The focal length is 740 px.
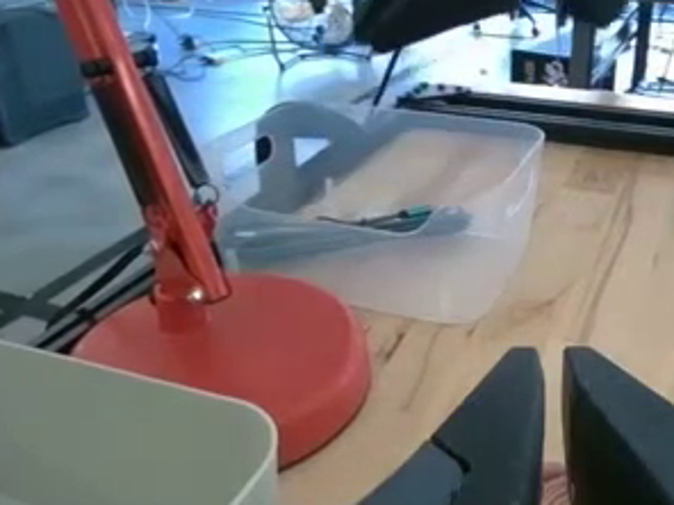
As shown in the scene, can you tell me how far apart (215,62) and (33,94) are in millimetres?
1111

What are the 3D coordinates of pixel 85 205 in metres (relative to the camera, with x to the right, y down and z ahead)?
(-0.890, -0.170, 2.920)

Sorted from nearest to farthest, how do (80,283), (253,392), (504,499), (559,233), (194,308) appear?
1. (504,499)
2. (253,392)
3. (194,308)
4. (559,233)
5. (80,283)

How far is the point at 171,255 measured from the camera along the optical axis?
0.365m

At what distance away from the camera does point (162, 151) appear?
0.350 metres

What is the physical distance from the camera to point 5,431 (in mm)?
329

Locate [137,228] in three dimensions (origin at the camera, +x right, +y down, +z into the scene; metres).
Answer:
(-0.657, -0.081, 2.703)

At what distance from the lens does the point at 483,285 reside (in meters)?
0.442

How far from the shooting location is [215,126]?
11.595 ft

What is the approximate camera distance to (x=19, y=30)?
3.494 m

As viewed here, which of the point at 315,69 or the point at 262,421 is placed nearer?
the point at 262,421

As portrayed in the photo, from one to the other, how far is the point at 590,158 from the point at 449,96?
18.7 cm

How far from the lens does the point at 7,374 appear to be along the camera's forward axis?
31.7 cm

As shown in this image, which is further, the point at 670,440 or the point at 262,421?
the point at 262,421

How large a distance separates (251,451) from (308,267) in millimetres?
229

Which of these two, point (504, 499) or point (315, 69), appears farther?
point (315, 69)

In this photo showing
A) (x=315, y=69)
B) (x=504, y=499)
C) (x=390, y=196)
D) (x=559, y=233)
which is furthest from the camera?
(x=315, y=69)

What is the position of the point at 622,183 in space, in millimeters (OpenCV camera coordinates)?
(238, -58, 584)

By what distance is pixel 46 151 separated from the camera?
3498mm

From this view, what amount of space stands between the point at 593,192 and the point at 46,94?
350.1cm

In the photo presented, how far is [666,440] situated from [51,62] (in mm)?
3899

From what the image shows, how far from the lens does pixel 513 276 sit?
1.539ft

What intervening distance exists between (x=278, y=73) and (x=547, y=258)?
3.846m
